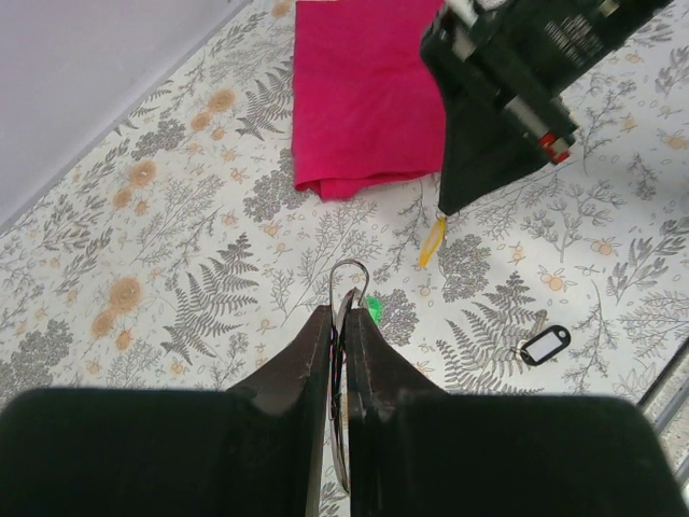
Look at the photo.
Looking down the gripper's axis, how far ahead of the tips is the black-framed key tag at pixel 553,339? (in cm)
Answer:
10.4 centimetres
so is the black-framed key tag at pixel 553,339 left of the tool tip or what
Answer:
Nope
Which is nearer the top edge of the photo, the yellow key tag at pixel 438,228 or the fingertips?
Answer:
The yellow key tag at pixel 438,228
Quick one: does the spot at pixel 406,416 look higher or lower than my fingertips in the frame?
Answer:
Lower
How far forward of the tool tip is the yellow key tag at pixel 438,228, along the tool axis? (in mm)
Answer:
226 millimetres
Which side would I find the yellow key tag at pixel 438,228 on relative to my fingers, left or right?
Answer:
Right
